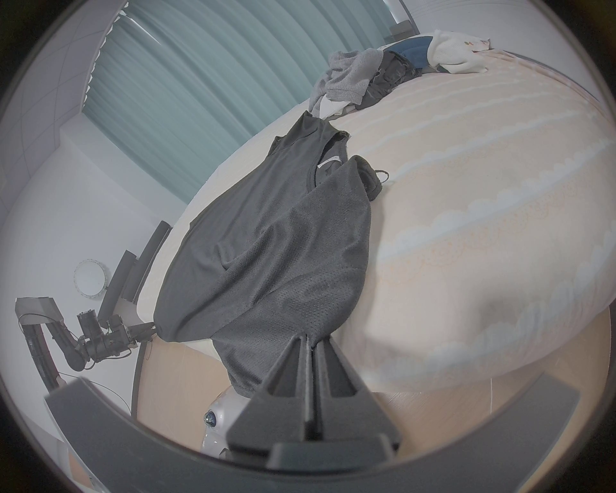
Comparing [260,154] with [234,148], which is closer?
[260,154]

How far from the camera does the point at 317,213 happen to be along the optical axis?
0.142m

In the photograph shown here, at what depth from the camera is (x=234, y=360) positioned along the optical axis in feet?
0.421

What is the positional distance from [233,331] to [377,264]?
14.0 centimetres

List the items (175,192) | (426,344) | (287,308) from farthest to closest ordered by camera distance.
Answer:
(175,192) → (287,308) → (426,344)

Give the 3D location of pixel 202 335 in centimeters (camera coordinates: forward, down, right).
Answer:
(18.1, 11.7, -13.9)

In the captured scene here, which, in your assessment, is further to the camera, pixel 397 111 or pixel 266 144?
pixel 266 144

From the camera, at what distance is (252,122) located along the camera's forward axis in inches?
52.93

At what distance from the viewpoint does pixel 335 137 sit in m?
0.245

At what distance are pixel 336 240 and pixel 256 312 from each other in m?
0.088

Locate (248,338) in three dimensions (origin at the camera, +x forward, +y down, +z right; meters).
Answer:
(0.126, 0.078, -0.050)

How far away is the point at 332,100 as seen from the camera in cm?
29.6

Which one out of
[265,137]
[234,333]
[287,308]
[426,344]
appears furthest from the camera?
[265,137]

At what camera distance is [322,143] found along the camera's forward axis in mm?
250

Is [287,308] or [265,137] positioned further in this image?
[265,137]

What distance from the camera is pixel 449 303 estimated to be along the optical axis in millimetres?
72

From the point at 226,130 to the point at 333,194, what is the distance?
191.1cm

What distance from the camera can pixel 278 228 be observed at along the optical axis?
0.522ft

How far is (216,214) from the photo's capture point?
369mm

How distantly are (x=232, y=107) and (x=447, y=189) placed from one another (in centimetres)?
187.7

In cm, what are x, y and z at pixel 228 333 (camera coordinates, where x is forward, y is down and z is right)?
(14.2, 8.5, -7.8)

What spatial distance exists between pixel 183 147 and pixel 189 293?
217.1 cm
